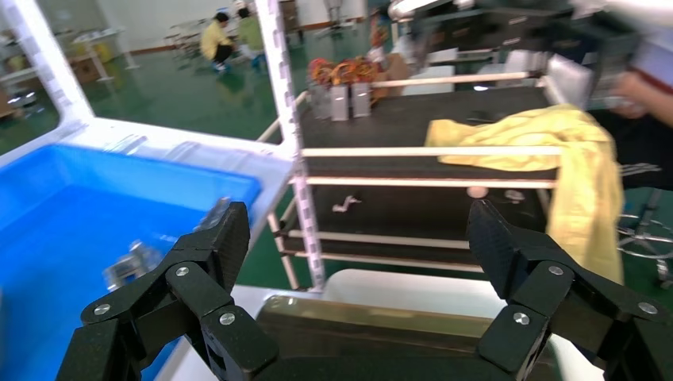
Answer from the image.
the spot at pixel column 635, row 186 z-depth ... 45.6 inches.
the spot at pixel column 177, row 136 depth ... 27.1 inches.
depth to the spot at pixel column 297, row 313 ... 25.8 inches.
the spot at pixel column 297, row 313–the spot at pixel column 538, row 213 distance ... 43.9 inches.
